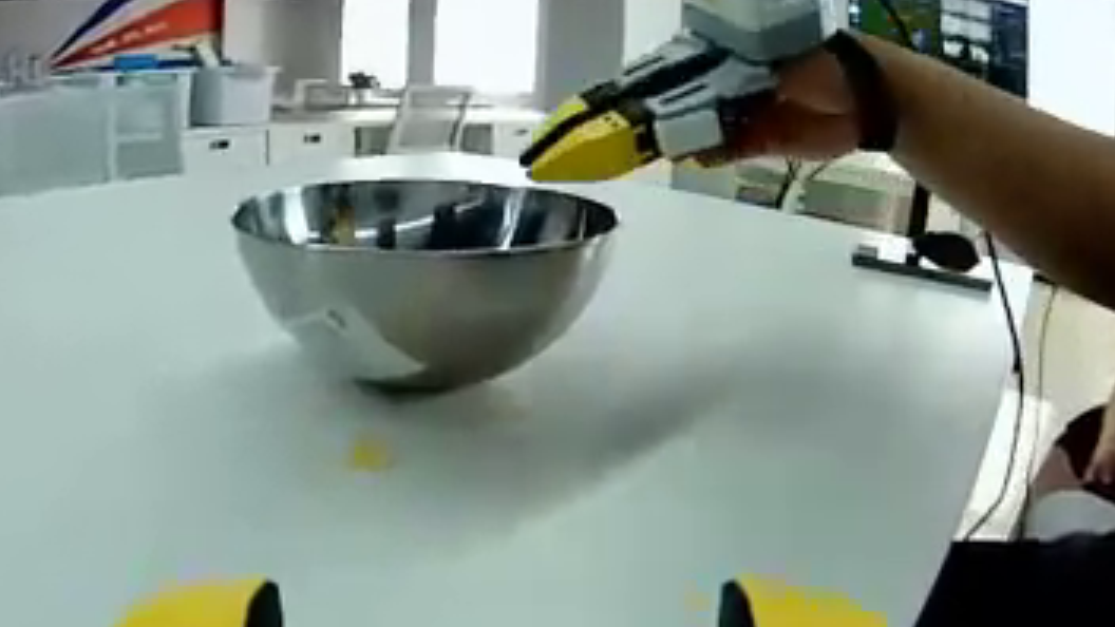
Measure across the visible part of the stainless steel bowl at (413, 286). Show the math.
Physical size ~ 15.7 cm
Opposite edges: (254, 285), (597, 285)
Size in the image = 597 - 254 = 343 px
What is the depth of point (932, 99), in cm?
32.0
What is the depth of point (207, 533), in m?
0.214
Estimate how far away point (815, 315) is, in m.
0.485
